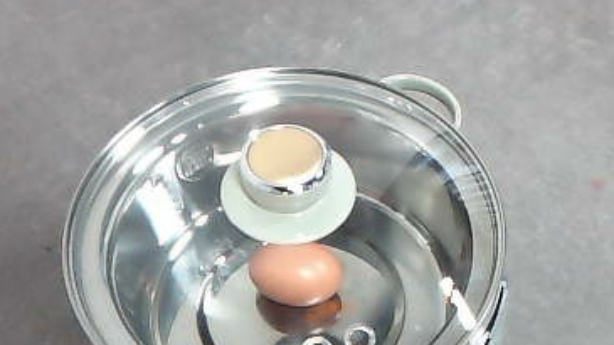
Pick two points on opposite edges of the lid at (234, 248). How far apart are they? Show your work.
Real size: about 24.1 cm
Edges: (64, 248), (502, 248)
Apparent size = 502 - 64 = 438 px
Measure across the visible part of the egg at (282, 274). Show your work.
Real size: about 5.6 cm
Edges: (249, 274), (342, 274)
Apparent size = 342 - 249 = 93 px
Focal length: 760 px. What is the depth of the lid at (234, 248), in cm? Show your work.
Depth = focal length * real size / apparent size = 760 * 24.1 / 438 = 41.8 cm
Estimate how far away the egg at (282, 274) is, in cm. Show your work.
Depth = focal length * real size / apparent size = 760 * 5.6 / 93 = 45.8 cm
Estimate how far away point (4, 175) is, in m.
0.61
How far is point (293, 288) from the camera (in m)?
0.46
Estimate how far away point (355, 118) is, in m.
0.50
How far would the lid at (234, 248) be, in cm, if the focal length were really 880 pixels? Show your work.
Depth = focal length * real size / apparent size = 880 * 24.1 / 438 = 48.4 cm
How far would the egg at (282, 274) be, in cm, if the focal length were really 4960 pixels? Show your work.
Depth = focal length * real size / apparent size = 4960 * 5.6 / 93 = 298.7 cm
